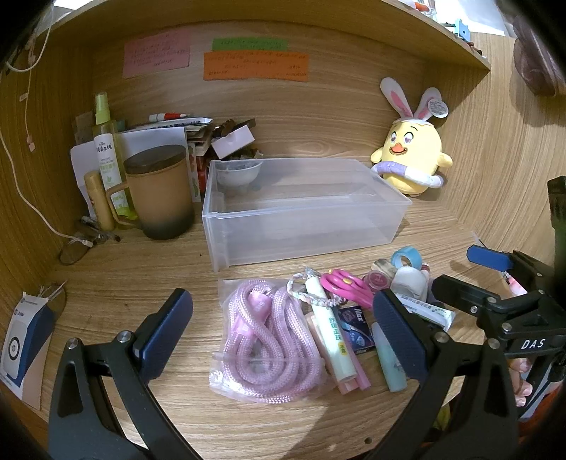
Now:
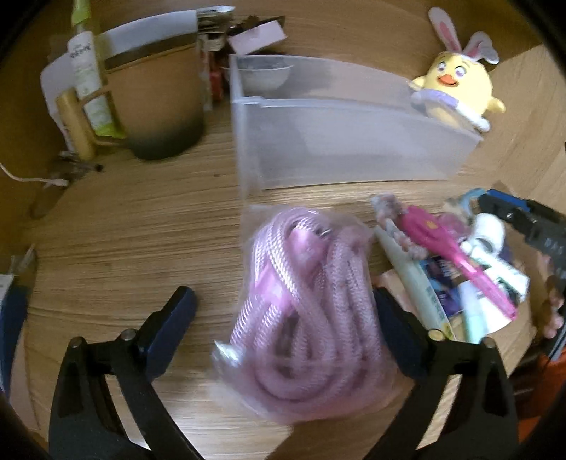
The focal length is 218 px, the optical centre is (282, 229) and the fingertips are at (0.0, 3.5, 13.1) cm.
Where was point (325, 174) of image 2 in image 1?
[271, 254]
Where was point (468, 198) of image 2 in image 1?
[397, 257]
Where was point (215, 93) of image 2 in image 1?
[201, 189]
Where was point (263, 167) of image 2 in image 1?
[228, 251]
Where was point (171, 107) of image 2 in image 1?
[170, 204]
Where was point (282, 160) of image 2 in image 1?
[243, 245]
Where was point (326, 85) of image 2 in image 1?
[292, 173]
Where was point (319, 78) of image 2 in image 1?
[286, 168]
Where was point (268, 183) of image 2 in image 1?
[233, 261]
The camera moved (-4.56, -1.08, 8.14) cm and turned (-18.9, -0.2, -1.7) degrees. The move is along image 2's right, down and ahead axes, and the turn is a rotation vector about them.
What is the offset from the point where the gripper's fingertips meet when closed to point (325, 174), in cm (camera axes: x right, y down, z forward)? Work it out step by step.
Match in image 1: (271, 254)
Lens distortion: small
Corrected for the turn = (271, 254) rotated by (18.9, 0.2, 1.7) degrees = (272, 181)
Disparity in x = 272 - 325 = -53 px
Pixels from centre = 272 - 282 = -10 px
Depth = (focal length * move right - pixels from centre * move ahead) / disparity = (218 * (-4.56) - (-10) * 8.14) / (-53) = (-994.08 - (-81.4)) / (-53) = -912.68 / (-53) = 17.2 cm
Right of the camera ~ 3.5 cm
Down from the camera ~ -4.5 cm
Offset = (right, down, depth) - fingertips = (3.5, -4.5, 17.2) - (0.0, 3.5, 13.1) = (3.5, -8.0, 4.1) cm
If I closed now, would that point be between the fingertips? no
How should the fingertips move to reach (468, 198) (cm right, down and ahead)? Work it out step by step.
Match in image 1: (397, 257)
Lens distortion: too large to triangulate
Depth ~ 16.4 cm
Right of the camera ~ 19.5 cm
Down from the camera ~ -3.2 cm
Offset = (right, down, depth) - fingertips = (19.5, -3.2, 16.4) - (0.0, 3.5, 13.1) = (19.5, -6.7, 3.3) cm
If I closed now, would that point be between the fingertips? no
